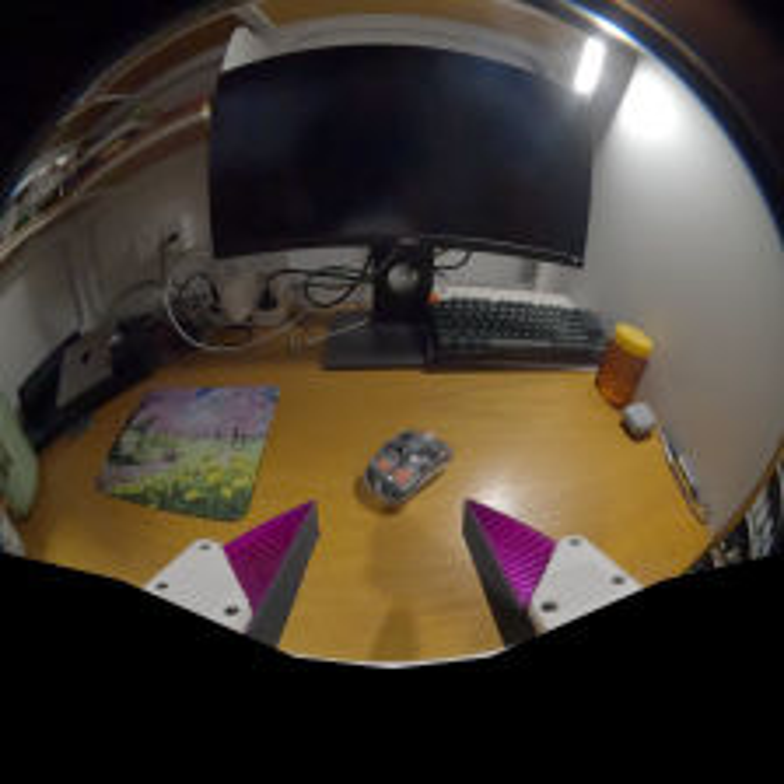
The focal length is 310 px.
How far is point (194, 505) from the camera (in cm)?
25.5
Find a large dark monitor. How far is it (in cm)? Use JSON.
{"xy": [418, 152], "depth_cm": 29.4}
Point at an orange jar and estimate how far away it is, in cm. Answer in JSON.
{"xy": [624, 362], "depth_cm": 37.0}
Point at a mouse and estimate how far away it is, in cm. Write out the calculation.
Position in the image: (407, 460)
Edges: (386, 442), (423, 485)
Span in pixels = √((423 - 386)² + (485 - 442)²) = 57 px
True span ≈ 5.6 cm
Distance = focal length × true span / span in pixels = 310 × 5.6 / 57 = 30.5 cm
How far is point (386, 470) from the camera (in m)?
0.286
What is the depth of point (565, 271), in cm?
60.4
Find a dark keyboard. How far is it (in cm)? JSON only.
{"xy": [467, 334], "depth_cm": 44.4}
